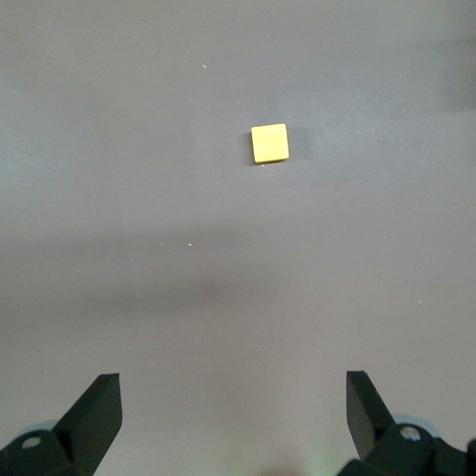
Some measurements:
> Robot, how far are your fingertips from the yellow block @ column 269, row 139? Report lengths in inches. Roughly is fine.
17in
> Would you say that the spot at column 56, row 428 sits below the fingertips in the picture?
yes
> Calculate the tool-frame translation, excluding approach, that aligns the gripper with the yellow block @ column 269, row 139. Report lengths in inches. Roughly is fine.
right by 1in, then up by 6in
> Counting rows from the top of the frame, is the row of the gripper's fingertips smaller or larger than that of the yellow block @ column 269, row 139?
larger
